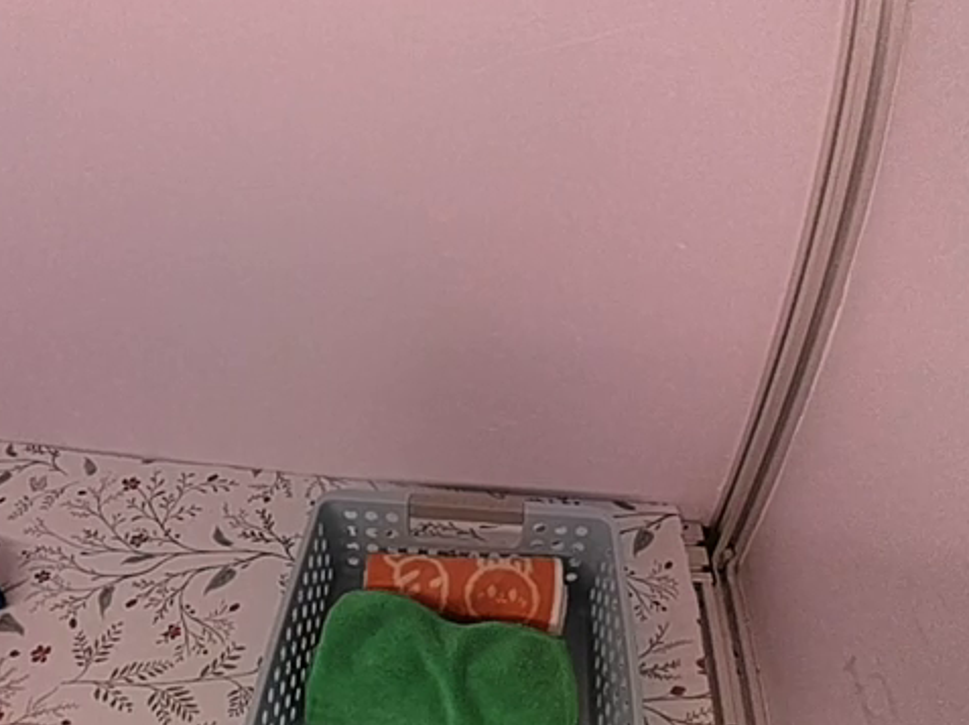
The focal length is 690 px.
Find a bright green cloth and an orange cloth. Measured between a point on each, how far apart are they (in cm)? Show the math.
Bright green cloth: pixel (484, 691), depth ≈ 37.5 cm
Orange cloth: pixel (484, 585), depth ≈ 44.0 cm
Gap in the image plane ≈ 4.9 cm
Depth gap = 44.0 - 37.5 = 6.5 cm
Straight-line distance = √(gap in the image plane² + depth gap²) = √(4.9² + 6.5²) = 8.1 cm
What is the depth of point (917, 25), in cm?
27.1
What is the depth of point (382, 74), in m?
0.399
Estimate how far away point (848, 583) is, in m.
0.366
